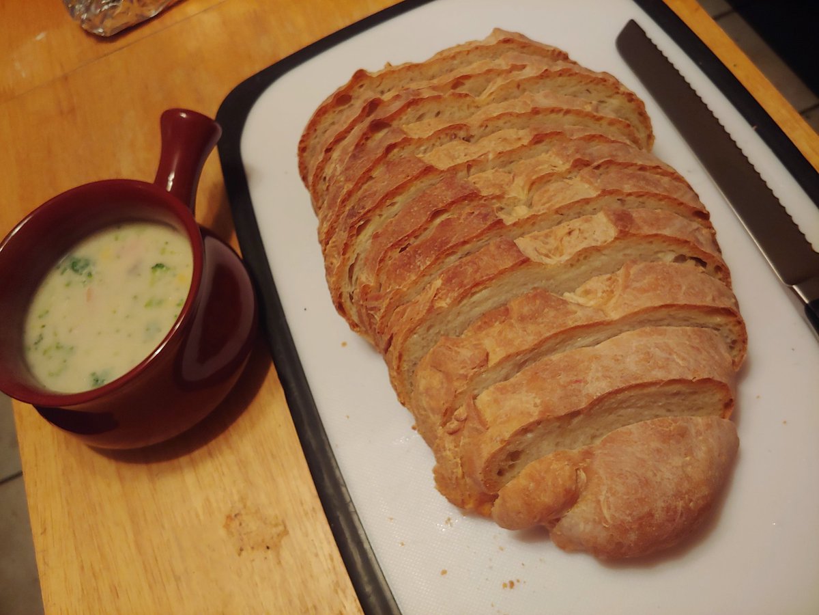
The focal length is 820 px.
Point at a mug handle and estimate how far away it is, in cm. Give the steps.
Position in the image: (184, 152)
Edge pixels: (177, 198), (191, 111)
Span in pixels = sqrt((191 - 177)^2 + (198 - 111)^2) = 88 px
Physical span: about 5.0 cm
Distance = focal length * physical span / span in pixels = 820 * 5.0 / 88 = 46.6 cm
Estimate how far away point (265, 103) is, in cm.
54.0
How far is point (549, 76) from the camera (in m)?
0.435
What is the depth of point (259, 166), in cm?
52.1
